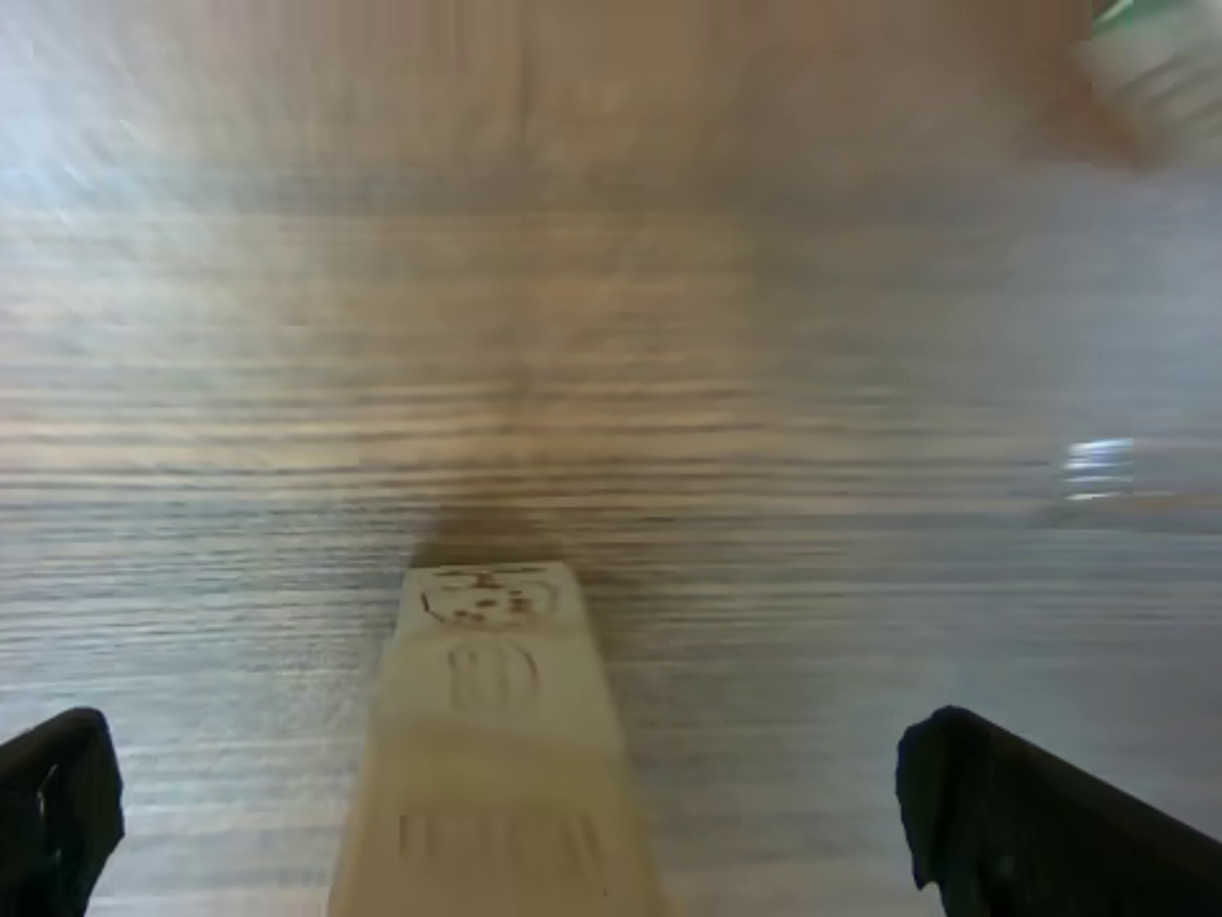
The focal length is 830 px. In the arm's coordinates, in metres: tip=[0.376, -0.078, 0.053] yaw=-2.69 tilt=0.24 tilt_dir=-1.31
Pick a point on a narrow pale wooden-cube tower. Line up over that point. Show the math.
Narrow pale wooden-cube tower: pixel (492, 739)
Spot straight below the gripper: (515, 753)
Offset right in the image ≈ -0.003 m
Offset up in the image ≈ -0.001 m
Image right, in the arm's axes = (cos(yaw), sin(yaw)) = (cos(-2.69), sin(-2.69)) = (-0.900, -0.436)
Image up, in the arm's axes = (-sin(yaw), cos(yaw)) = (0.436, -0.900)
Move = offset right · image right + offset up · image up = -0.003 · (-0.900, -0.436) + (-0.001) · (0.436, -0.900) = (0.002, 0.002) m
New position = tip + move = (0.376, -0.078) + (0.002, 0.002) = (0.378, -0.076) m
Distance to move = √(0.002² + 0.002²) = 0.003 m
Lined up already (within 0.02 m)? 0.003 < 0.02, so yes
